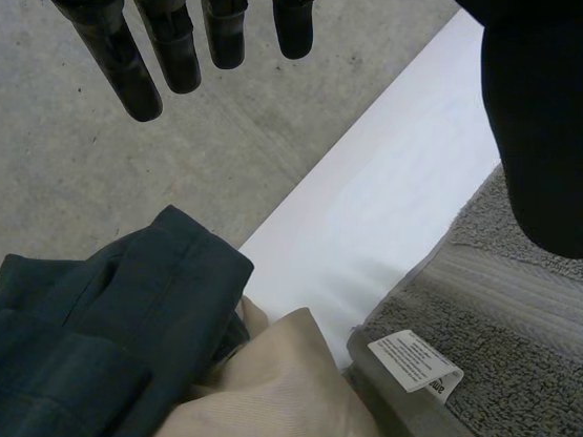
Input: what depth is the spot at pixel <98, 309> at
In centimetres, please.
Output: 23.7
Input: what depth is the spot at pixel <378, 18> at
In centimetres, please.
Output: 69.3
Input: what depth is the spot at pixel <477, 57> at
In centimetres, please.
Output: 49.9
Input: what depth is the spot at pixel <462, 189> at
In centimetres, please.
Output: 32.3
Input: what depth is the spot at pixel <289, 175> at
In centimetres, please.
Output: 67.7
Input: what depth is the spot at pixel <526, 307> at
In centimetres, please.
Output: 16.9
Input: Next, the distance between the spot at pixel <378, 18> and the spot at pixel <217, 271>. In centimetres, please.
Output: 61.0
